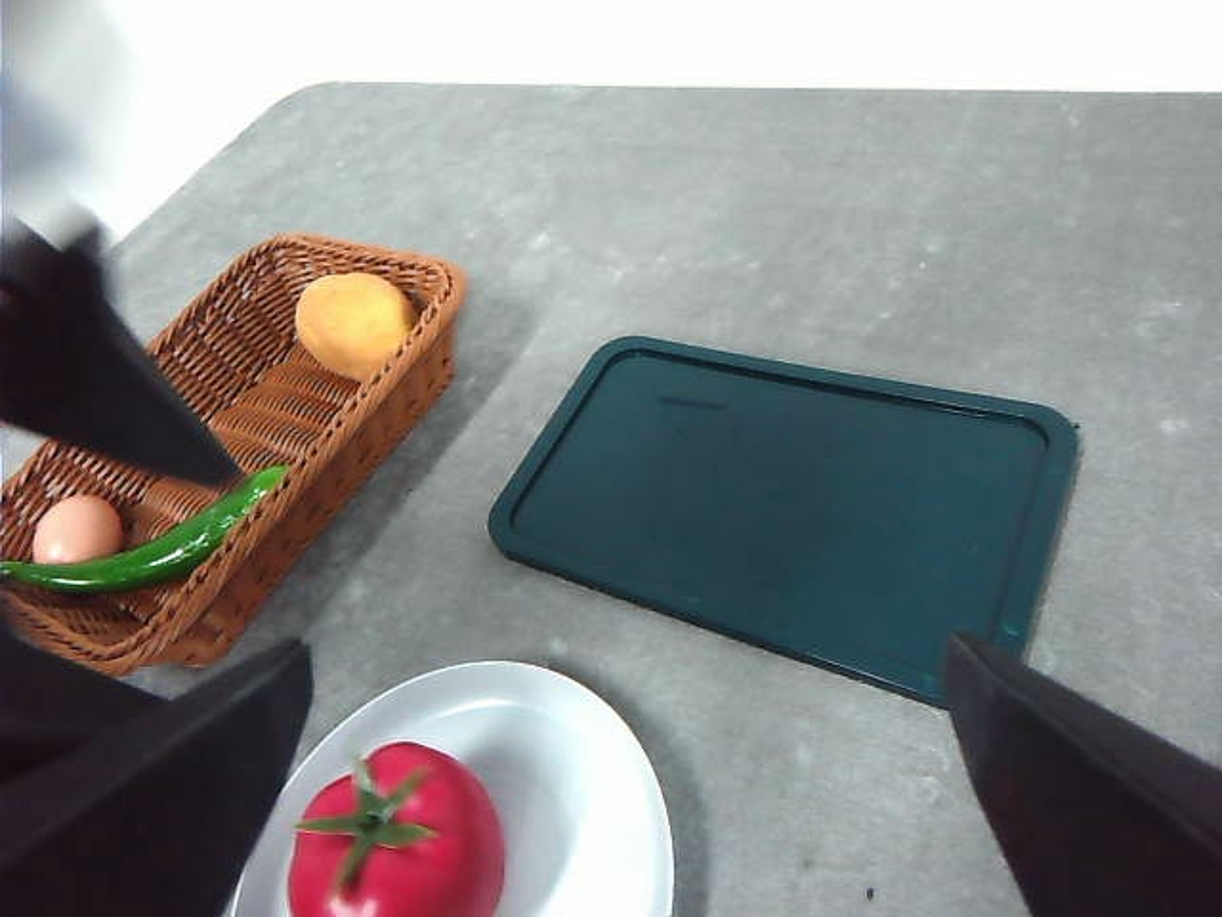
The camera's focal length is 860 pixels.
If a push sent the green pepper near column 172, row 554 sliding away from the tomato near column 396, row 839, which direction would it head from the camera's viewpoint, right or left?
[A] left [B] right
A
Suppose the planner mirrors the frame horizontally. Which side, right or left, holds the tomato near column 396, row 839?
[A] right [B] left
A
